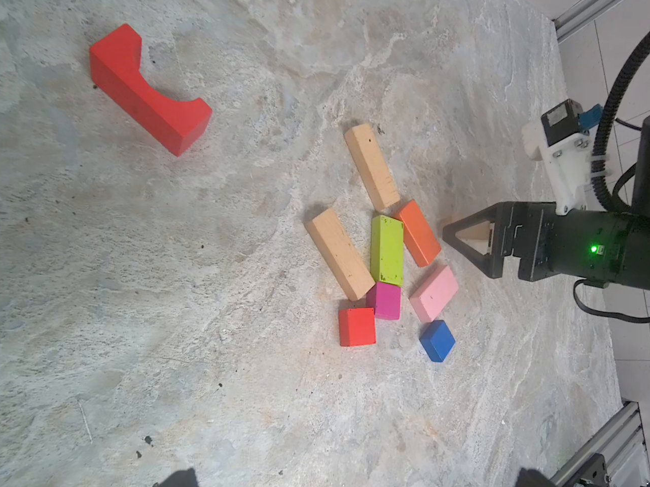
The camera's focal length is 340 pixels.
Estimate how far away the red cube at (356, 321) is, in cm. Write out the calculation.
True span ≈ 3.0 cm
Edges: (355, 308), (358, 345)
Span in pixels = √((358 − 355)² + (345 − 308)²) = 37 px
Distance = focal length × true span ÷ span in pixels = 340 × 3.0 ÷ 37 = 27.6 cm
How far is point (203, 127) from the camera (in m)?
0.234
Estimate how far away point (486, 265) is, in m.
0.332
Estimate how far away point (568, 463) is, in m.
0.500
